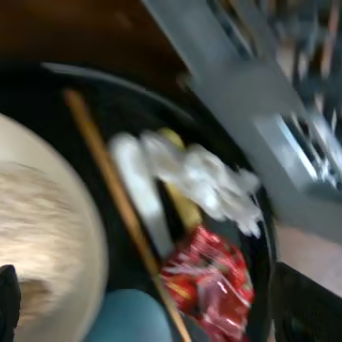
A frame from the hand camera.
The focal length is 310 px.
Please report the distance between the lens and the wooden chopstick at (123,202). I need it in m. 0.226
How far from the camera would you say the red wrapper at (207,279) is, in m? 0.238
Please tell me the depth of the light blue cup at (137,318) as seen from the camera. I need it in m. 0.242
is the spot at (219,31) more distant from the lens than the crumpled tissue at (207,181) No
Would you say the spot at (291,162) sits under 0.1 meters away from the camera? No
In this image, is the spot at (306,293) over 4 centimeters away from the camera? Yes
